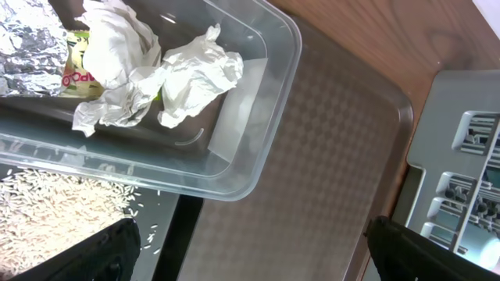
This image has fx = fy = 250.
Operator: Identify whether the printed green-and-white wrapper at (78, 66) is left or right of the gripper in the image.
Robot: I'm going with left.
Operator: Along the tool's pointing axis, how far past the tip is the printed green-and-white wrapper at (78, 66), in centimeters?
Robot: About 12.4 cm along the axis.
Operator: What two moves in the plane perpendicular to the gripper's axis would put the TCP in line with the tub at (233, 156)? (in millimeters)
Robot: Move the gripper 14 mm left and 29 mm down.
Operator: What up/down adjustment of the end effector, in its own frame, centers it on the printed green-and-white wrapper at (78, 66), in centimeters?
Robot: Shift 3.9 cm up.
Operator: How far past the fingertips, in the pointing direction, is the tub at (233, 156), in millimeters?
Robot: About 107 mm.
